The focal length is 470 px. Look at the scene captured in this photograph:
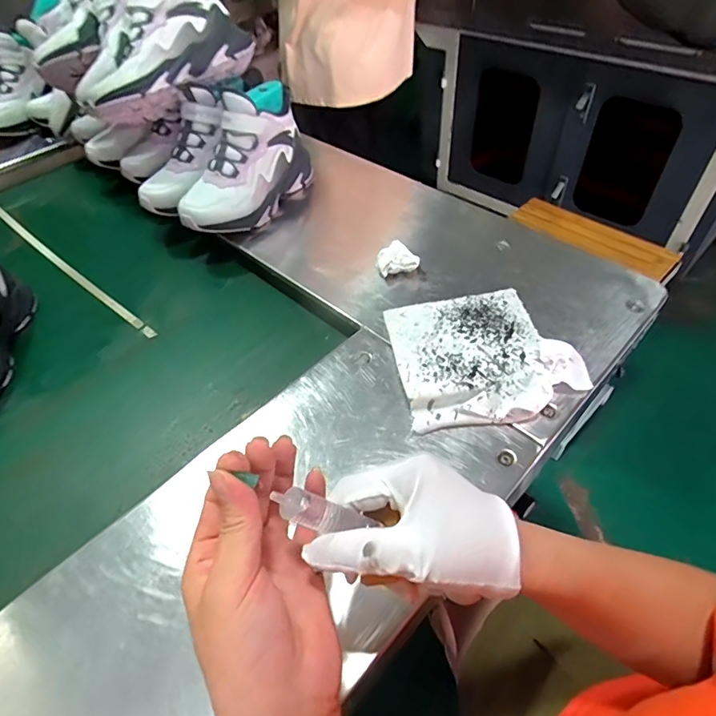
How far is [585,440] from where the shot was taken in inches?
53.52

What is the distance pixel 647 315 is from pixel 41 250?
2.852 feet

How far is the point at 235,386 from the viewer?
54.2 centimetres

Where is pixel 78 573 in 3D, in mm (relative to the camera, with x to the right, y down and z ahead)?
(-228, 175, 384)

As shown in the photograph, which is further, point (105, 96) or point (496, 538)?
point (105, 96)

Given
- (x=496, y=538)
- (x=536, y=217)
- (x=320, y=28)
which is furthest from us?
(x=536, y=217)

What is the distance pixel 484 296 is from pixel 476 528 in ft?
1.149

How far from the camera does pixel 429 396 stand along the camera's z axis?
45.6 centimetres

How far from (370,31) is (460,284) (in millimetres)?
718

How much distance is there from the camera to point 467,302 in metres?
0.543

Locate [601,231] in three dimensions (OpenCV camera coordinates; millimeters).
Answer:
(557, -291, 1079)

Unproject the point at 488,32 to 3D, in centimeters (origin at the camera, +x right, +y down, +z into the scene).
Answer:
(41.8, -104.5, 151.2)

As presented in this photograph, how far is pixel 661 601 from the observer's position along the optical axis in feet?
0.958

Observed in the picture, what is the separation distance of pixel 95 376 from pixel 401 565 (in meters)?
0.480

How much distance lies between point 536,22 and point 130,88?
1.276 m

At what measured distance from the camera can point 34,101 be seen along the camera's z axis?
906 mm

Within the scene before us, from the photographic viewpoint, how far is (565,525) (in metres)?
1.167

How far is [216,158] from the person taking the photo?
0.657 meters

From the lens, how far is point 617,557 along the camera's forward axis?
12.02 inches

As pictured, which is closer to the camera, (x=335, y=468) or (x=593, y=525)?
(x=335, y=468)

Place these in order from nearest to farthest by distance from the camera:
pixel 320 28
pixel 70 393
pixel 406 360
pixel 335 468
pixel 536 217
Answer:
pixel 335 468
pixel 406 360
pixel 70 393
pixel 320 28
pixel 536 217

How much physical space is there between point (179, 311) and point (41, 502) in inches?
10.77

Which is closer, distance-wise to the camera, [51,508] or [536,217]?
[51,508]
